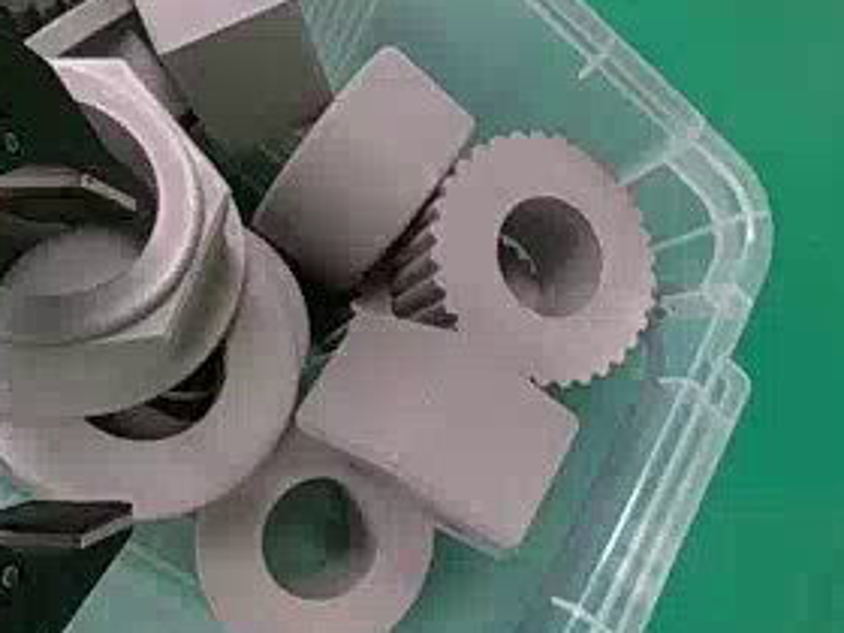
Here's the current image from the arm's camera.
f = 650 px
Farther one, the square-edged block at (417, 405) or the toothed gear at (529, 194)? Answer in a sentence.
Of the square-edged block at (417, 405) and the toothed gear at (529, 194), the more remote from the camera is the toothed gear.
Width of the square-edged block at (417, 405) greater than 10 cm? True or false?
False.
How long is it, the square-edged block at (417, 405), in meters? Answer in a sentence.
The maximum extent of the square-edged block at (417, 405) is roughly 0.086 m.
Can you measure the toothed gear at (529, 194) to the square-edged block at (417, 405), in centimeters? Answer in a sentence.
distance from the toothed gear at (529, 194) to the square-edged block at (417, 405) is roughly 11.2 cm
